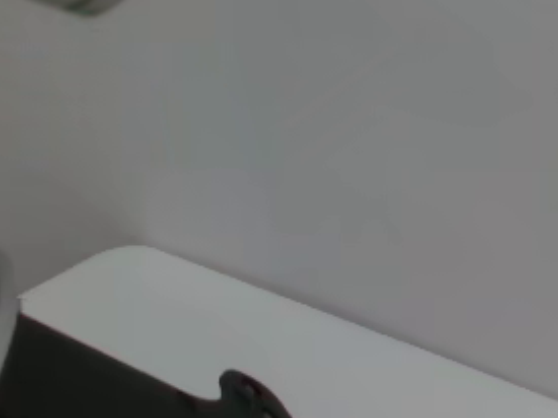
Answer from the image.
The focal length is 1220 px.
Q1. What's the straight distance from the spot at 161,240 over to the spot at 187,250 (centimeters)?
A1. 2.2 centimeters.

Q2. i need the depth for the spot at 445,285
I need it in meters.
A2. 0.605 meters.

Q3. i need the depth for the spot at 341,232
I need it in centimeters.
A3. 64.2 centimeters.

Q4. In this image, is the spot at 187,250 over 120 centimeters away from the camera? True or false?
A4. False.

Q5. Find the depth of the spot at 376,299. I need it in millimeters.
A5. 649 millimeters.

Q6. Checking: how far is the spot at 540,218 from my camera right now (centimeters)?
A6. 53.8 centimeters.

